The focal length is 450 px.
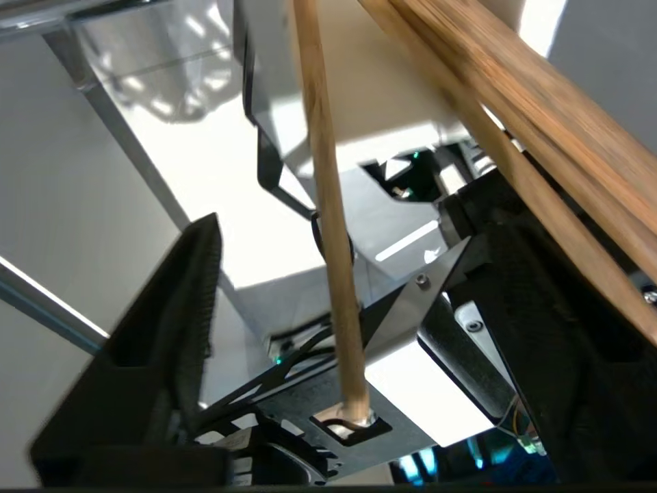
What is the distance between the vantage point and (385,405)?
0.361 meters

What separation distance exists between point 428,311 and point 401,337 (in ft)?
0.093

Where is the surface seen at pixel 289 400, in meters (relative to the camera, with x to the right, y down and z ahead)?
(-0.035, 0.135, 0.388)

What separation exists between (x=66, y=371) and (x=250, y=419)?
18.6 centimetres

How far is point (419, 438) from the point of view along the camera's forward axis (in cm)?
38.4

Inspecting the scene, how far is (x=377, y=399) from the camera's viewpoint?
1.163 ft

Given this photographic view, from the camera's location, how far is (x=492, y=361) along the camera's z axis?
0.354 m

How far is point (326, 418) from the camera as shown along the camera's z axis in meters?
0.391

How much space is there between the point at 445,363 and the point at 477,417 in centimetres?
7.5

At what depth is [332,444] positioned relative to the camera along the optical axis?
40.3 centimetres

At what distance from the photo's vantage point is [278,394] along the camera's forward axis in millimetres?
386

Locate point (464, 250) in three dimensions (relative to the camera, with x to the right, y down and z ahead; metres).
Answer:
(0.106, 0.003, 0.351)

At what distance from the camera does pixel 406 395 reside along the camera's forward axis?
0.356m

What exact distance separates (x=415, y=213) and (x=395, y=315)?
1.528 feet

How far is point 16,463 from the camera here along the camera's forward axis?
32.8 cm

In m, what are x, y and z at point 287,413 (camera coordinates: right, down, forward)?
(-0.038, 0.150, 0.396)
